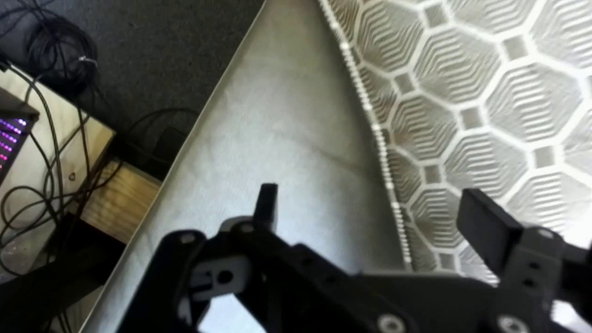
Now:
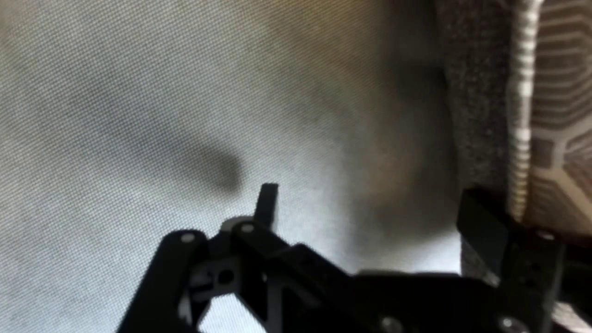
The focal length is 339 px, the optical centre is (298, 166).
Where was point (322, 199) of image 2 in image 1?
[332, 237]
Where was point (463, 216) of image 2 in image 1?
on the gripper
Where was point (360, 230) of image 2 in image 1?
[355, 260]
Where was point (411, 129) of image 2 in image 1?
[387, 204]
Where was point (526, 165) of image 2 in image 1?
[403, 221]
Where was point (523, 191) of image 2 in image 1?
[404, 234]
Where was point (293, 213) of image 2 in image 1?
[315, 242]
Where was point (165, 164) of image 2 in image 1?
hidden
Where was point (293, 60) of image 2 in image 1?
[319, 165]
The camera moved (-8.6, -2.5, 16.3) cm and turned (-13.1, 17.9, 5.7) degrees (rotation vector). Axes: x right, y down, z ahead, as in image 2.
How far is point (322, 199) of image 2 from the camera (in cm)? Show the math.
Match in image 1: (332, 237)
Lens distortion: small
Without the rotation = (332, 237) rotated by (13.1, -17.9, -5.7) degrees = (228, 160)
Shift in x = 228 - 322 = -94 px
Pixels from centre = 228 - 298 = -70 px
Depth = (focal length × move right - pixels from centre × move ahead) / shift = (339 × (-8.6) - (-70) × 16.3) / (-94) = (-2915.4 - (-1141)) / (-94) = -1774.4 / (-94) = 18.9 cm
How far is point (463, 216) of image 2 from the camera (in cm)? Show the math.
Match in image 1: it moves with the camera, so can't triangulate
Estimated depth ≈ 15.6 cm
